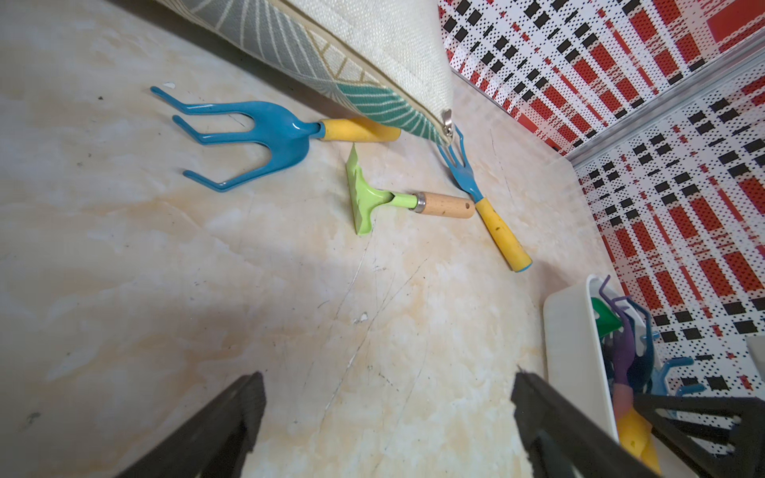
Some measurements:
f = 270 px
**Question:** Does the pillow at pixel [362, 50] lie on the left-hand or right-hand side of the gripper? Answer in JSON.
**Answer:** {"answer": "left"}

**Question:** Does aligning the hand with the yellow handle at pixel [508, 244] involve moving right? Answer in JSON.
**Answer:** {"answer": true}

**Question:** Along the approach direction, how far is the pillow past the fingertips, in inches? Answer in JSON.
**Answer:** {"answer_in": 5.7}

